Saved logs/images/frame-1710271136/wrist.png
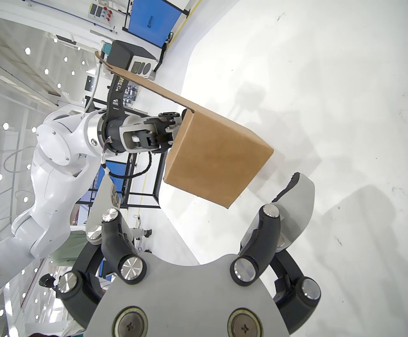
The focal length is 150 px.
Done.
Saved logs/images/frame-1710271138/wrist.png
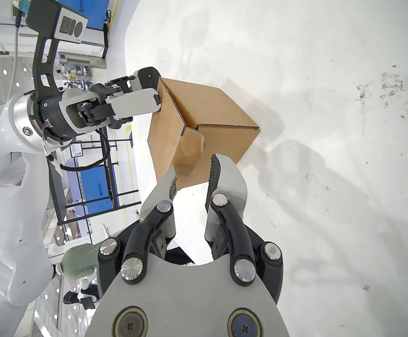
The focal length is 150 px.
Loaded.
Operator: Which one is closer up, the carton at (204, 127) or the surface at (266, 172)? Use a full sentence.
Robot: Between the carton at (204, 127) and the surface at (266, 172), the one more in the foreground is the carton at (204, 127).
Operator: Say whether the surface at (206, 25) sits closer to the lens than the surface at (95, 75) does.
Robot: Yes
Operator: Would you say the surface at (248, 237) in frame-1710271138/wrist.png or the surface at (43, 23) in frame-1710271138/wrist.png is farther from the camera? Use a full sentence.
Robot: Checking the surface at (248, 237) in frame-1710271138/wrist.png against the surface at (43, 23) in frame-1710271138/wrist.png, the farther from the camera turns out to be the surface at (43, 23) in frame-1710271138/wrist.png.
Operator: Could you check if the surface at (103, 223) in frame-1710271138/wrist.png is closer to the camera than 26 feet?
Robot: Yes
